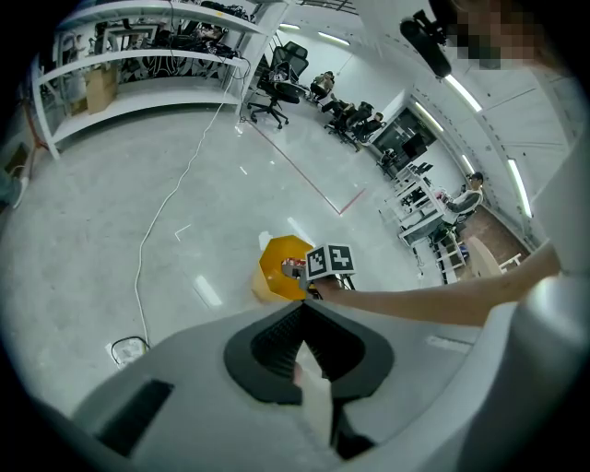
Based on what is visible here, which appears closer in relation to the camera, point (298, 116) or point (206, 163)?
point (206, 163)

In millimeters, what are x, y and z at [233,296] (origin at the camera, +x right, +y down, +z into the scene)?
(-289, 271, 545)

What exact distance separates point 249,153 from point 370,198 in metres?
1.790

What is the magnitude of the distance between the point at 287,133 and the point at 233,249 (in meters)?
1.816

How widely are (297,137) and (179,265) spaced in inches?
80.67

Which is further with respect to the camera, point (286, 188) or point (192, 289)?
point (286, 188)

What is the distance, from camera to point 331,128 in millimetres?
3144

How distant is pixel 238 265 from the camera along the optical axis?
620 mm

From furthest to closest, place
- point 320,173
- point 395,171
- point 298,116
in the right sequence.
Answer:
point 395,171 → point 298,116 → point 320,173

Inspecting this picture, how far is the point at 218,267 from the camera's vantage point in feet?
1.863

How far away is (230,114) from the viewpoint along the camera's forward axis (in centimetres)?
124.2

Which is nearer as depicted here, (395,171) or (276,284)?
(276,284)

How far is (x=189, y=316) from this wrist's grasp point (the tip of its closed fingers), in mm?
600

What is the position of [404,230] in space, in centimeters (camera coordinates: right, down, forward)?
(185.9, -6.4, 215.2)

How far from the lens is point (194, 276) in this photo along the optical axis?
0.497 meters

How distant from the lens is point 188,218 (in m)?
0.583

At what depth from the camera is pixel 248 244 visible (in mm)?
696

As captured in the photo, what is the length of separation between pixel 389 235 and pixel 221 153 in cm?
212.0

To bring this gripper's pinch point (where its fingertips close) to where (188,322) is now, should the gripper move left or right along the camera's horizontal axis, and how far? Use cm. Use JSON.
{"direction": "left", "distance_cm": 44.2}

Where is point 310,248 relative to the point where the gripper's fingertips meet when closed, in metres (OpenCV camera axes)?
(0.030, -0.001, 0.407)

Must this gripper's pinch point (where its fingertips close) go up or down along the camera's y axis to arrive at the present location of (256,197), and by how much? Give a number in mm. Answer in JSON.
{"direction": "up", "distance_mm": 294}

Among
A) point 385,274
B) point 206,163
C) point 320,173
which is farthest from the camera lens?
point 320,173

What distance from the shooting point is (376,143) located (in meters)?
5.035

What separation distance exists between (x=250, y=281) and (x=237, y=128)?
4.890 feet

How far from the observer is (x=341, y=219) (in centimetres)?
125.3

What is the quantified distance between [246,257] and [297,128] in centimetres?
233.0

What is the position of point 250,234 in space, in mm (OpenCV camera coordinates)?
(-269, 1, 728)
